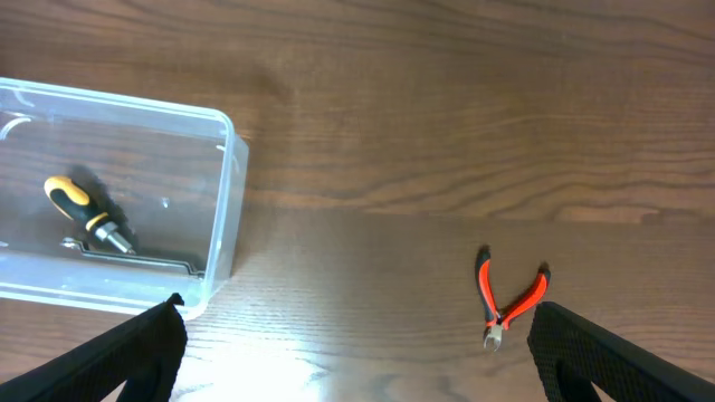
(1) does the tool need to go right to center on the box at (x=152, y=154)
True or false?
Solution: false
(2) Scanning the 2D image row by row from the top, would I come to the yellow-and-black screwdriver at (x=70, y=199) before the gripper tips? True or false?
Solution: true
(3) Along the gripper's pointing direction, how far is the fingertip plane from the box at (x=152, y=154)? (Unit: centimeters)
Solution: 32.3 centimeters
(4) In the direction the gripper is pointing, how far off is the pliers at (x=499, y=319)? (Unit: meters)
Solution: 0.242 meters
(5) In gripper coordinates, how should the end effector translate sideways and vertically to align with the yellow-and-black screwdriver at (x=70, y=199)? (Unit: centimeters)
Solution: left: 29.6 centimeters, down: 8.4 centimeters
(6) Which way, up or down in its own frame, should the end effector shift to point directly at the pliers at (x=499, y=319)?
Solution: down
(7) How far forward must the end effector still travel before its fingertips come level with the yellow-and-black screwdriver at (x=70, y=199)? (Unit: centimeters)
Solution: 26.5 centimeters
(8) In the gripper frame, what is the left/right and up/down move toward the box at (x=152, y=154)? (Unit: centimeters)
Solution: left: 23.3 centimeters, down: 5.4 centimeters
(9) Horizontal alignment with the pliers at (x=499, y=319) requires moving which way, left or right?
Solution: right
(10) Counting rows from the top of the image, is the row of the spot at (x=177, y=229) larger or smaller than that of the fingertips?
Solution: smaller
